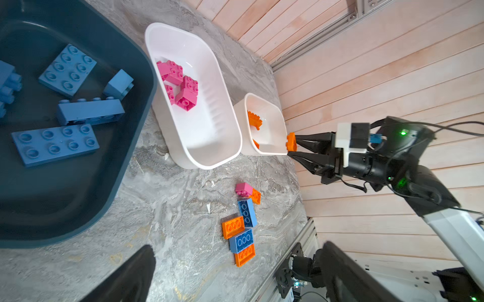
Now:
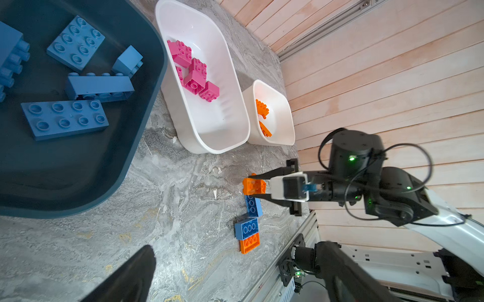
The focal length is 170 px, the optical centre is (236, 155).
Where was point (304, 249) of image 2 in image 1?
[302, 259]
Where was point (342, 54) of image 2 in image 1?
[333, 63]
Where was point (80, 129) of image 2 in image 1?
[70, 153]
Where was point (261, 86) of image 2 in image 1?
[253, 98]
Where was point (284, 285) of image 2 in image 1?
[282, 297]
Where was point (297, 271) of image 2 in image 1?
[295, 281]
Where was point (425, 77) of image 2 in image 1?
[413, 84]
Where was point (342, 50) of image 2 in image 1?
[333, 60]
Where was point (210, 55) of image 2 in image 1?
[201, 72]
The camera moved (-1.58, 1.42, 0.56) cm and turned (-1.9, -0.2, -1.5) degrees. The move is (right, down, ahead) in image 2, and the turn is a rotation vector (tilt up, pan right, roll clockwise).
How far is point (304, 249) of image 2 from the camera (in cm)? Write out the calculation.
Match in image 1: (302, 259)
Lens distortion: small, but non-square pixels can throw off triangulation
Depth ≈ 53.9 cm
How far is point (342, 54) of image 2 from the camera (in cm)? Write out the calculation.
Match in image 1: (333, 63)
Lens distortion: small, but non-square pixels can throw off triangulation
Depth ≈ 70.5 cm
